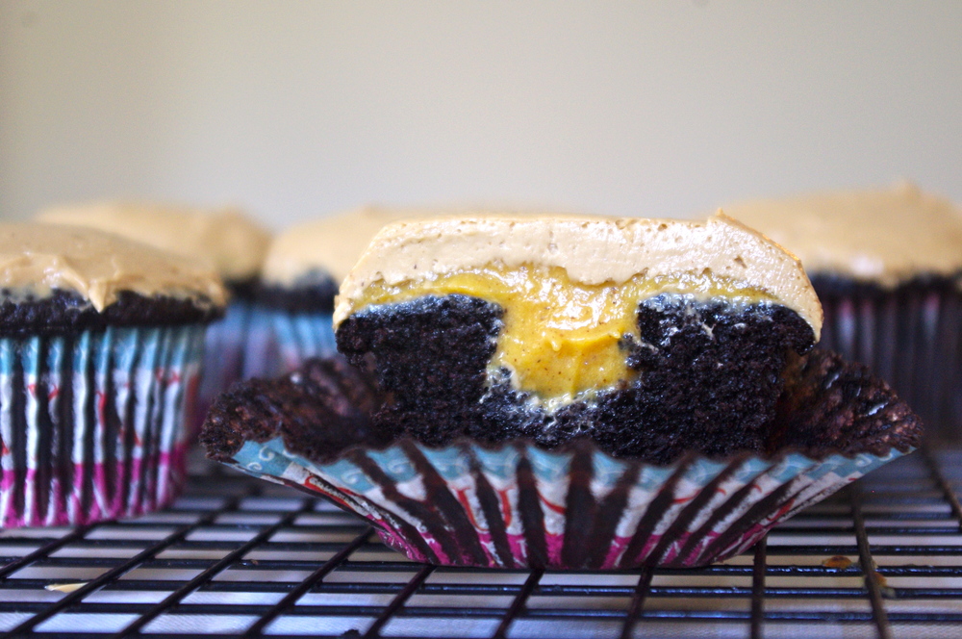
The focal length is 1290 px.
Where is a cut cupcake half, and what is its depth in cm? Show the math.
Pixel: (580, 330)
Edge pixels: (334, 319), (815, 338)
Size in pixels = √((815 − 334)² + (338 − 319)²) = 481 px
True size ≈ 7.3 cm
Depth = focal length × true size ÷ size in pixels = 1290 × 7.3 ÷ 481 = 19.6 cm
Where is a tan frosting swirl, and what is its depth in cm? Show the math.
Pixel: (580, 252)
Edge pixels: (365, 252), (799, 264)
Size in pixels = √((799 − 365)² + (264 − 252)²) = 434 px
True size ≈ 6.5 cm
Depth = focal length × true size ÷ size in pixels = 1290 × 6.5 ÷ 434 = 19.3 cm
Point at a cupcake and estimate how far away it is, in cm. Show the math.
Pixel: (568, 394)
Edge pixels: (216, 403), (890, 394)
Size in pixels = √((890 − 216)² + (403 − 394)²) = 674 px
True size ≈ 10.1 cm
Depth = focal length × true size ÷ size in pixels = 1290 × 10.1 ÷ 674 = 19.3 cm
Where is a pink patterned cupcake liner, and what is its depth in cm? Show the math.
Pixel: (563, 481)
Edge pixels: (212, 452), (904, 452)
Size in pixels = 904 − 212 = 692 px
True size ≈ 9.9 cm
Depth = focal length × true size ÷ size in pixels = 1290 × 9.9 ÷ 692 = 18.5 cm
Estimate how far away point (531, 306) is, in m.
0.195
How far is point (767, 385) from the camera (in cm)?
19.7
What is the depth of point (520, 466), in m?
0.174
